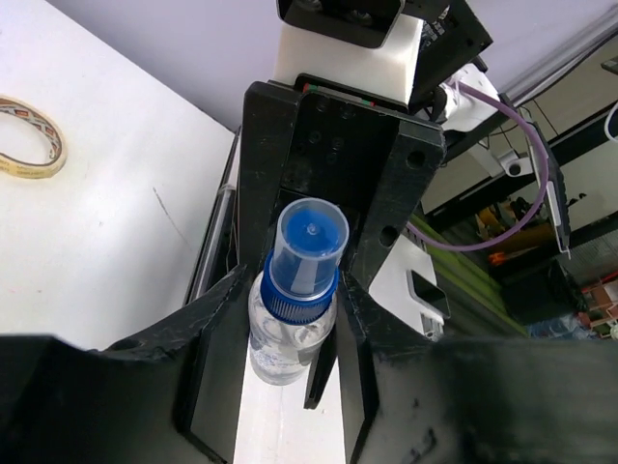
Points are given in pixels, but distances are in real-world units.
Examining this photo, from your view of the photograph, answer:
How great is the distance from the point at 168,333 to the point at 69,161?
44.3 centimetres

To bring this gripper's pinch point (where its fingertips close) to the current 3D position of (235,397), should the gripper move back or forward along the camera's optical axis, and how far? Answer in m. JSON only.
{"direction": "back", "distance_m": 0.038}

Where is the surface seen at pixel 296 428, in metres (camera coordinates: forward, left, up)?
(0.475, 0.015, -0.243)

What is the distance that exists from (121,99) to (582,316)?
4.88m

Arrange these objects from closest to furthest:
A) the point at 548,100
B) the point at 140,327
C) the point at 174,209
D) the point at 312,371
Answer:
1. the point at 312,371
2. the point at 140,327
3. the point at 174,209
4. the point at 548,100

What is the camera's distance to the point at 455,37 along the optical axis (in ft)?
0.66

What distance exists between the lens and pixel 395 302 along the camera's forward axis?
0.79 m

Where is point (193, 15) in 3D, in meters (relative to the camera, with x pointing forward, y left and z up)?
(0.584, 0.180, 0.341)

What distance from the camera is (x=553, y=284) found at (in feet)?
13.36

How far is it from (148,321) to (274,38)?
47.2cm

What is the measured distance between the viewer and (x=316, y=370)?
0.519ft

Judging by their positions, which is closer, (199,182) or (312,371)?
(312,371)

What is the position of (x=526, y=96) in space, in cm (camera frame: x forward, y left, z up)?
(58.3, -33.8, 21.6)

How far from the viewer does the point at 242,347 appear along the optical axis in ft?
0.40

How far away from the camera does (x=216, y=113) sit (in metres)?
0.71

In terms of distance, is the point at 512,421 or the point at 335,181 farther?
the point at 335,181

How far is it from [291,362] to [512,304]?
4.86 m

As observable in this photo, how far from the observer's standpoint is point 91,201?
43.1cm

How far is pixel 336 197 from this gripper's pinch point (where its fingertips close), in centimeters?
5.2

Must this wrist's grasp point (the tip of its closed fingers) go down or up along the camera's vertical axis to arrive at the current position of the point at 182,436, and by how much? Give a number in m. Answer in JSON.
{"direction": "down", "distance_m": 0.021}

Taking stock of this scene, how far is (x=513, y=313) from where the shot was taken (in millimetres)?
4314

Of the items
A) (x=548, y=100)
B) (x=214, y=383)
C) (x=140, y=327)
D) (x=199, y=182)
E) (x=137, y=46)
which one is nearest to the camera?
(x=214, y=383)

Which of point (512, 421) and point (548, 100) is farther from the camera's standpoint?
point (548, 100)

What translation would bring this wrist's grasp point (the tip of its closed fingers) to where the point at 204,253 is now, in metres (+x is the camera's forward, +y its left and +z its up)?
(0.356, 0.133, -0.008)

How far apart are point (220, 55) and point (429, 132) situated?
0.58m

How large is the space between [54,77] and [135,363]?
566 millimetres

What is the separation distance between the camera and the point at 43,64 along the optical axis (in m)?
0.48
